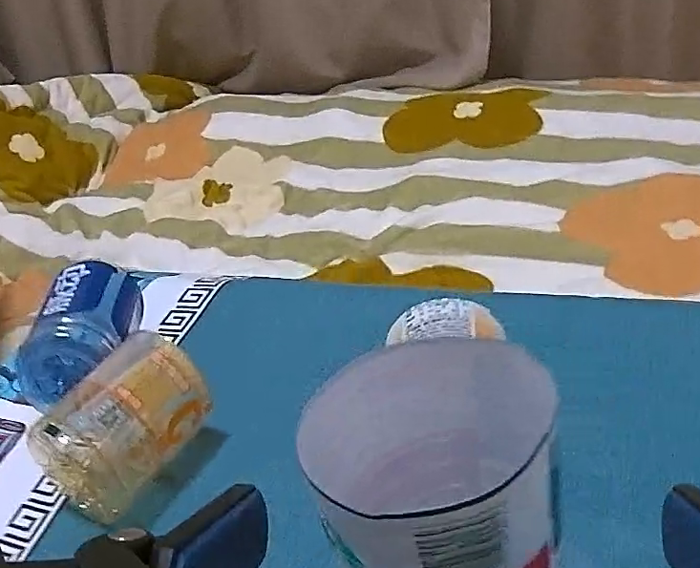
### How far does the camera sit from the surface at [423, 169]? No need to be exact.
Around 1016 millimeters.

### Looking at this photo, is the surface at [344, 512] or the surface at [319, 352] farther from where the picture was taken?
I'd go with the surface at [319, 352].

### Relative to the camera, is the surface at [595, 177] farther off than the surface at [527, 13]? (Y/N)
N.

